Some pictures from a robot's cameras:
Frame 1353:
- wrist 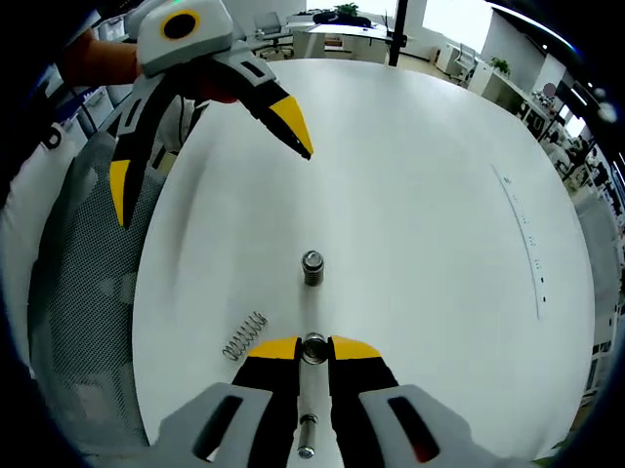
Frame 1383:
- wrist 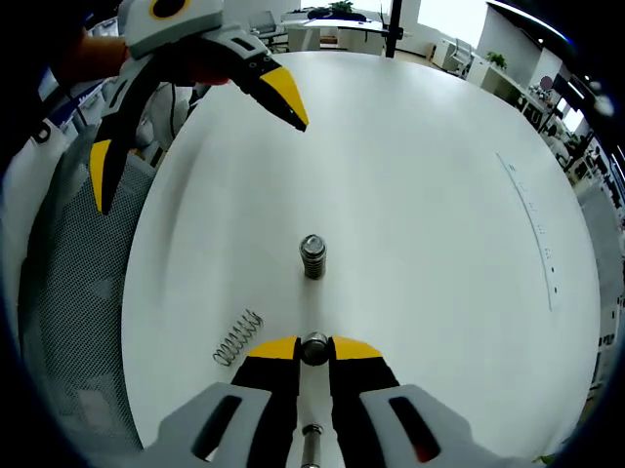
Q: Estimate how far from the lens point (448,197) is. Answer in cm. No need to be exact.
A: Maybe 20 centimetres.
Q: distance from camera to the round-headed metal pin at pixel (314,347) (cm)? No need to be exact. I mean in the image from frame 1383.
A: Around 10 centimetres.
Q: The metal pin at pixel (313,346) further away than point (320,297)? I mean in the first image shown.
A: no
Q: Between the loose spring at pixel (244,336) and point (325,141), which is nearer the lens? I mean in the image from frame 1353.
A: It looks like the loose spring at pixel (244,336) is nearer.
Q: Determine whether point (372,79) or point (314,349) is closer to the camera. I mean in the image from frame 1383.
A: Point (314,349) is closer to the camera.
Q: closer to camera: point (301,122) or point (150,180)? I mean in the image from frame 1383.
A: Point (301,122), I think.
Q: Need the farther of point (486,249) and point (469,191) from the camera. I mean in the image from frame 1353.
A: I'd go with point (469,191).
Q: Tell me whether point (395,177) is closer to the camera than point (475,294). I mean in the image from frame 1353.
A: no
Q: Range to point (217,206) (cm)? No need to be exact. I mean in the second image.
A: Estimated at 20 centimetres.
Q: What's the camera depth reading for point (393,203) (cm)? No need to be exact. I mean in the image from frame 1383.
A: Looks like 19 centimetres.
